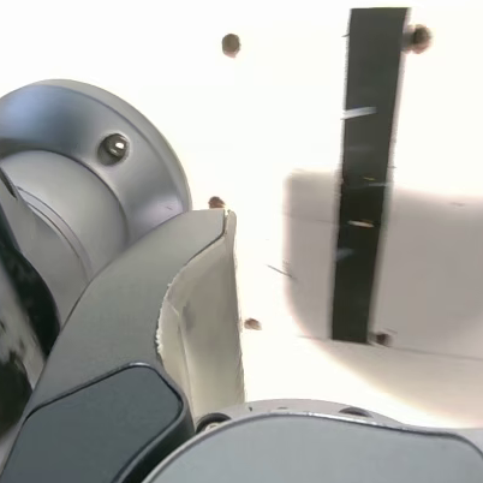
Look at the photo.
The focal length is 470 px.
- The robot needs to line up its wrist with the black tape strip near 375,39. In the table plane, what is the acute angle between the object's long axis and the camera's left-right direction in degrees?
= 86
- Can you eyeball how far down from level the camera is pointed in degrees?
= 55
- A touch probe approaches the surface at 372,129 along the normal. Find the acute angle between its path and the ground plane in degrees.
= 90
